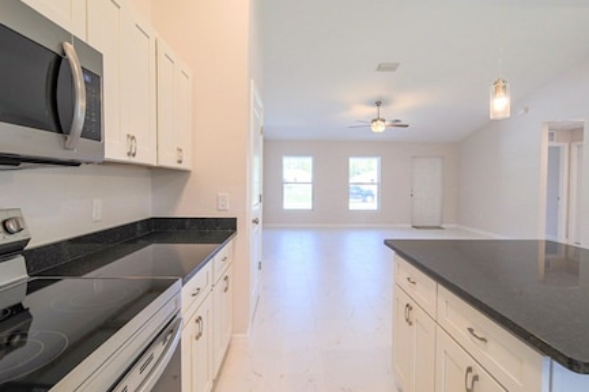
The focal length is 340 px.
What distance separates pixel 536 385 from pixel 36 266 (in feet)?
5.95

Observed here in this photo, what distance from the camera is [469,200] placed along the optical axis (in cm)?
906

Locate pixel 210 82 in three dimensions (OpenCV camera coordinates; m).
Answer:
(-0.67, -0.91, 2.73)

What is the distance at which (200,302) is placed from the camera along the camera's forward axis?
1.73m

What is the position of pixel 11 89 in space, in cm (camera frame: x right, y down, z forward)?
(-75, -28, 92)

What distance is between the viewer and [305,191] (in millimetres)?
9629

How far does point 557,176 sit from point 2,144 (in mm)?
9391

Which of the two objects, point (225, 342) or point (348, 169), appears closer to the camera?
point (225, 342)

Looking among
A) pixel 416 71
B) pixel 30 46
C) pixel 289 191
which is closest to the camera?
pixel 30 46

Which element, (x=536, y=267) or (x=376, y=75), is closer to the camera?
(x=536, y=267)

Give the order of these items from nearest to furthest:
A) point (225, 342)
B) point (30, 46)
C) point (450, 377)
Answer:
point (30, 46), point (450, 377), point (225, 342)

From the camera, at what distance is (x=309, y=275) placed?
4.76 meters

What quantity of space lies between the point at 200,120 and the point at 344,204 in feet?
23.9

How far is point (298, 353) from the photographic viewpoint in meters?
2.63

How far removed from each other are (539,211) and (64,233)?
7.45 metres

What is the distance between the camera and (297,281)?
4494 millimetres

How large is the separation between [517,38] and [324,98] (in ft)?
10.4

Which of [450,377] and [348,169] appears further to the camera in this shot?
[348,169]

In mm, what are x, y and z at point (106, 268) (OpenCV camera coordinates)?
(-830, 321, 1527)

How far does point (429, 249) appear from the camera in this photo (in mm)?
1973

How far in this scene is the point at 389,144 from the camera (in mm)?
9556

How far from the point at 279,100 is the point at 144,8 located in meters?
4.14

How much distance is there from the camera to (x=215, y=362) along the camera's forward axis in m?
2.06
